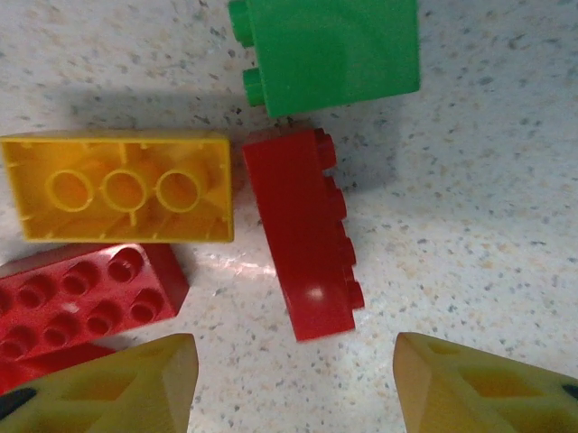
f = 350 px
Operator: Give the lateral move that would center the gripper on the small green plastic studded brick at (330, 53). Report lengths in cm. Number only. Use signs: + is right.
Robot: 0.8
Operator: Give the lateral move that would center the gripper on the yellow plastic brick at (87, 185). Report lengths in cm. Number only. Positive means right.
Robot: -6.1
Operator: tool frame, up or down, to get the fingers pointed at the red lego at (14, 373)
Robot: down
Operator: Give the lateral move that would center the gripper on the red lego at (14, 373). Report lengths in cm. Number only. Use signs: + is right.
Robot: -10.4
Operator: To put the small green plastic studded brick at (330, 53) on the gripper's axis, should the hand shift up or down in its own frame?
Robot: up
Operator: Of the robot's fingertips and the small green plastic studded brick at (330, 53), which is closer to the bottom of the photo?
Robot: the robot's fingertips
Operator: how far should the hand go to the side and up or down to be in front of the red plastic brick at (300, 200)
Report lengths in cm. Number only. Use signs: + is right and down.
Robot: (0.1, -3.5)
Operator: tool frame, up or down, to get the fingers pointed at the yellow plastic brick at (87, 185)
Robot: up
